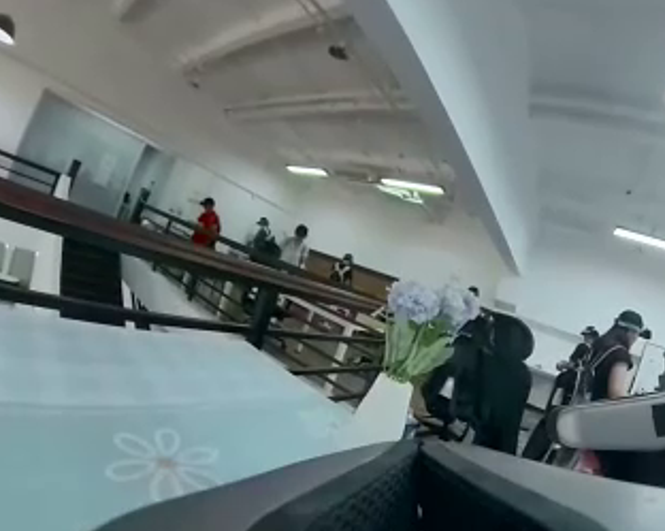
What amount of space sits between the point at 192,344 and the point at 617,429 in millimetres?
935

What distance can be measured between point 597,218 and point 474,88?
3.760 metres

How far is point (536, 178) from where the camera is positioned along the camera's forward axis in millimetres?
3843

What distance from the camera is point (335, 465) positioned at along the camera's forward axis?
0.275 ft

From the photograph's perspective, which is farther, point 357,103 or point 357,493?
point 357,103

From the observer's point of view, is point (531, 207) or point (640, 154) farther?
point (531, 207)

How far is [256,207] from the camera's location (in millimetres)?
6153

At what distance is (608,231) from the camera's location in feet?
13.140

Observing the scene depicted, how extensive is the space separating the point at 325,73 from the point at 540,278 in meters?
4.530

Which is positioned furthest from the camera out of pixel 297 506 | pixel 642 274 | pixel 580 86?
pixel 642 274

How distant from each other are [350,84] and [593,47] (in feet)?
9.629

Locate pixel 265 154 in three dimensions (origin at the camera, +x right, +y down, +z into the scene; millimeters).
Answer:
(-1381, -2198, 6469)

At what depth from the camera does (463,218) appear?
17.401 ft

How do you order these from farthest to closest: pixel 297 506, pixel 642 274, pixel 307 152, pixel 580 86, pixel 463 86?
pixel 307 152, pixel 642 274, pixel 580 86, pixel 463 86, pixel 297 506

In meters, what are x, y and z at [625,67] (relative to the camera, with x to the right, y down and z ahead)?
(2.398, -1.835, 1.816)

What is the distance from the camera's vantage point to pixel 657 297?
11.119 feet

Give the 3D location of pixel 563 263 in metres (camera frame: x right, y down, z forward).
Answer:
(3.755, -0.080, 4.388)

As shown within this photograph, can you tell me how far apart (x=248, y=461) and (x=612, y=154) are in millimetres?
4346

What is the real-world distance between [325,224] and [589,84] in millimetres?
4833

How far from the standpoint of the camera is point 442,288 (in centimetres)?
37.6

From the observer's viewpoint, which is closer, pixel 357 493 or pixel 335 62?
pixel 357 493

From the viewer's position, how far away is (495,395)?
1199 millimetres

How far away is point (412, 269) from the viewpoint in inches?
218.05
